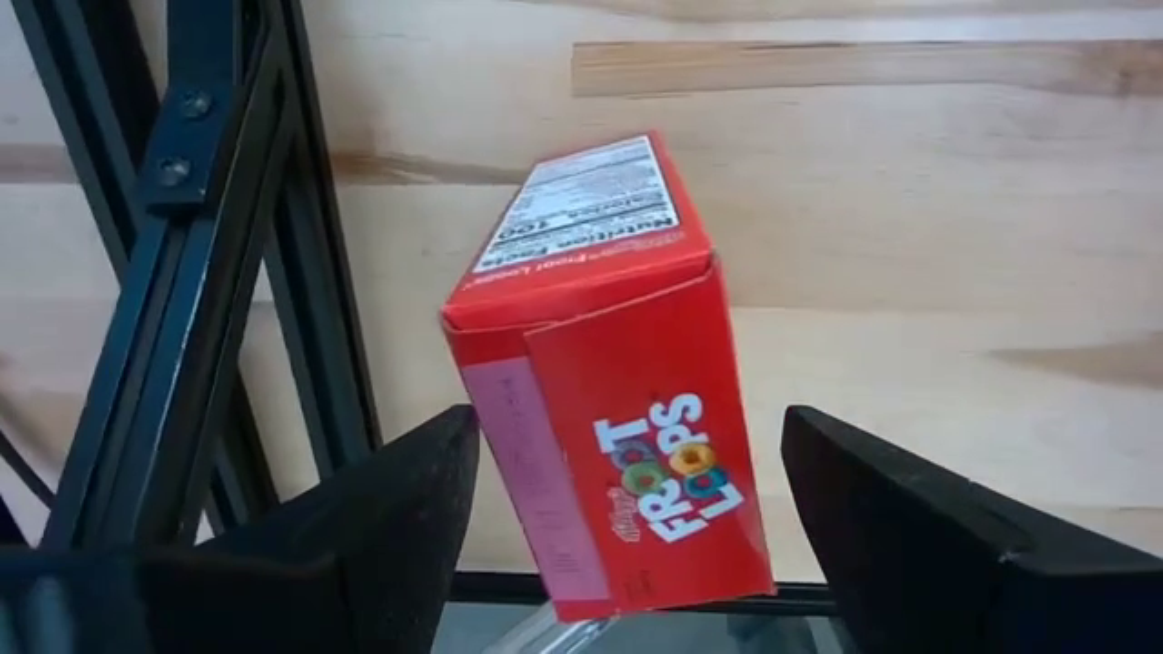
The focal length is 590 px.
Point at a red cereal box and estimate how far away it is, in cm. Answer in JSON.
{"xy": [609, 384], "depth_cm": 9.3}
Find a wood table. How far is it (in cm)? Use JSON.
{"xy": [945, 218], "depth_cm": 20.5}
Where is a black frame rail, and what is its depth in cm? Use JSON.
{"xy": [184, 273], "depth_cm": 14.2}
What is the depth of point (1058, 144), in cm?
19.2
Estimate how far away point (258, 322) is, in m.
0.234
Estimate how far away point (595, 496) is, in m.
0.103
